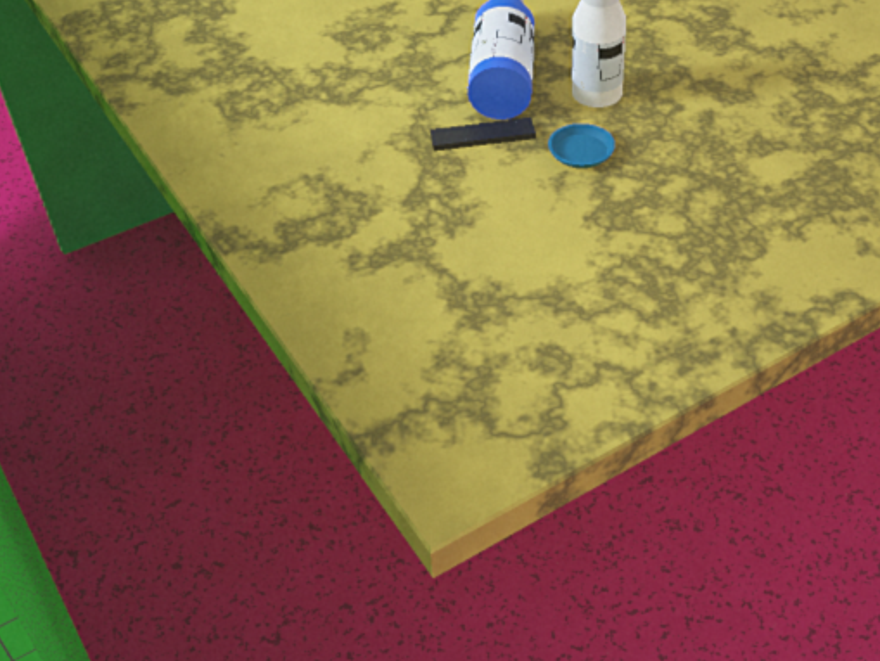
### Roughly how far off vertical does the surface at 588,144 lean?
~88°

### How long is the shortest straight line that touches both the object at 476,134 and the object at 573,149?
~1.4 cm

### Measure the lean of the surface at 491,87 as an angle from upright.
~0°

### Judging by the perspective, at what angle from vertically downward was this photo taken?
~44°

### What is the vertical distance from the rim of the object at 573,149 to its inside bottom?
~0.7 cm

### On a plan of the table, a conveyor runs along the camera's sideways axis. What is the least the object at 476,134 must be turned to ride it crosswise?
~86°

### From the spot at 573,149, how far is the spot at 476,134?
~8.0 cm

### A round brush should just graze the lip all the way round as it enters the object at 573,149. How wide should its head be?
~4.9 cm

